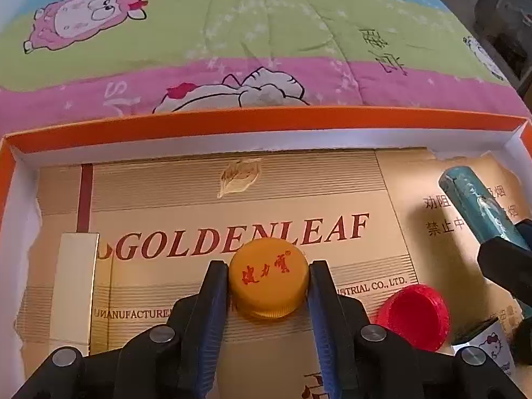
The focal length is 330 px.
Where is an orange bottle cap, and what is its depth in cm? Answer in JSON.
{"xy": [269, 282], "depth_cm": 11.4}
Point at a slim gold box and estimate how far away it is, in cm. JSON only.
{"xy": [75, 289], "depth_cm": 10.2}
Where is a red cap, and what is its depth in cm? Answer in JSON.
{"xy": [414, 316], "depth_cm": 11.8}
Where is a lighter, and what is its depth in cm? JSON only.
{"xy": [475, 201], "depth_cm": 13.2}
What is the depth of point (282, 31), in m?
0.229
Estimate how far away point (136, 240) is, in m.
0.133
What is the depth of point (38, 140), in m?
0.125
